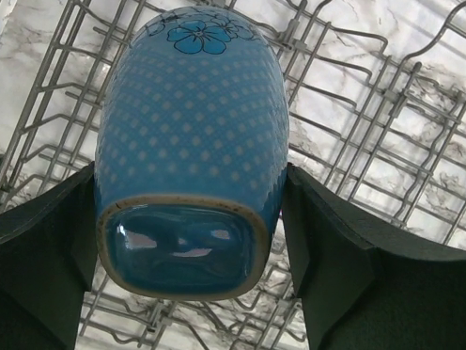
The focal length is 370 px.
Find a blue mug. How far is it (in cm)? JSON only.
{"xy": [192, 154], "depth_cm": 10.6}
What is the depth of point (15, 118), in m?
0.31
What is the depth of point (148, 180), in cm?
10.3
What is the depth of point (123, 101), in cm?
12.1
